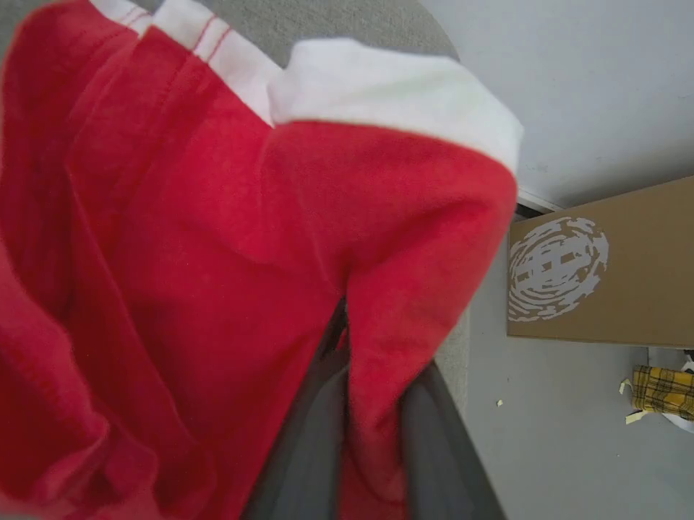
Query: Give the pixel coordinates of a grey floor.
Result: <549, 447>
Query: Does this frame include the garment? Write 1 for yes and 0 for no.
Result: 1
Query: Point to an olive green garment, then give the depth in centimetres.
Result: I can't see the olive green garment here.
